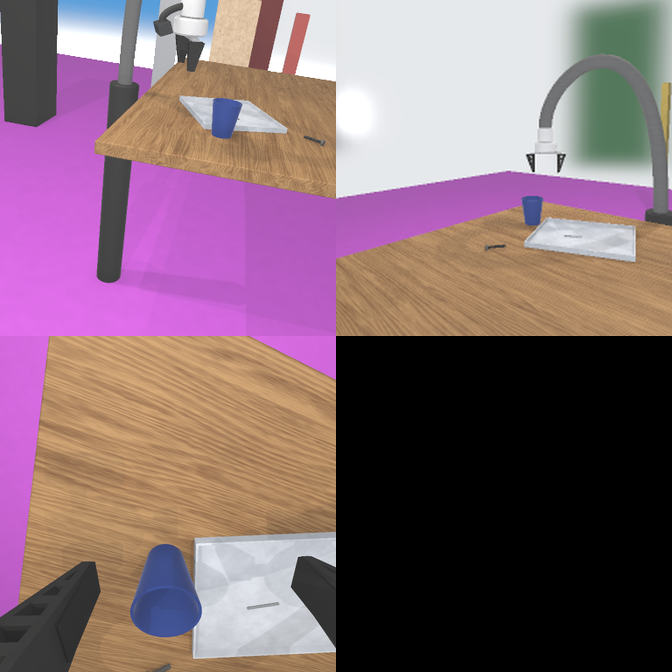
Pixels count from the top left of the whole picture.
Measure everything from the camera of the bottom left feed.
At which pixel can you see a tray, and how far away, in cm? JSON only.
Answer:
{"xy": [254, 585], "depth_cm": 27.3}

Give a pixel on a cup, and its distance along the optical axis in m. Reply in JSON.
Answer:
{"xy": [165, 603], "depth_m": 0.223}

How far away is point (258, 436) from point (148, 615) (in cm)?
22.0

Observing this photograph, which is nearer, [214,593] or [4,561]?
[214,593]

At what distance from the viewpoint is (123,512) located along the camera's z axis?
0.229 m

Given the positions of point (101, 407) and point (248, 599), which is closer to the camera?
point (101, 407)

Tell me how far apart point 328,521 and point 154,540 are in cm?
21.8

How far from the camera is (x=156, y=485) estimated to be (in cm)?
21.8

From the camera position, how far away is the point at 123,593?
277mm

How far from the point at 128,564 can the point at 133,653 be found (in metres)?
0.185

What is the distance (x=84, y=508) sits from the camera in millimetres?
226

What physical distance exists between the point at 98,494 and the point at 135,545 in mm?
79

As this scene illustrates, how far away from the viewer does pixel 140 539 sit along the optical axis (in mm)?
244

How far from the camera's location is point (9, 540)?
3.437 feet

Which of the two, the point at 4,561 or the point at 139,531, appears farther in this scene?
the point at 4,561

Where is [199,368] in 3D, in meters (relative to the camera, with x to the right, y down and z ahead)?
(0.029, -0.125, 0.177)

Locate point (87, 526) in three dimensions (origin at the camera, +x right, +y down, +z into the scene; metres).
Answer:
(-0.097, 0.027, 0.235)

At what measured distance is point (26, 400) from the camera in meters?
0.802

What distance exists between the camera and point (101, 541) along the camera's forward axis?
0.798 ft
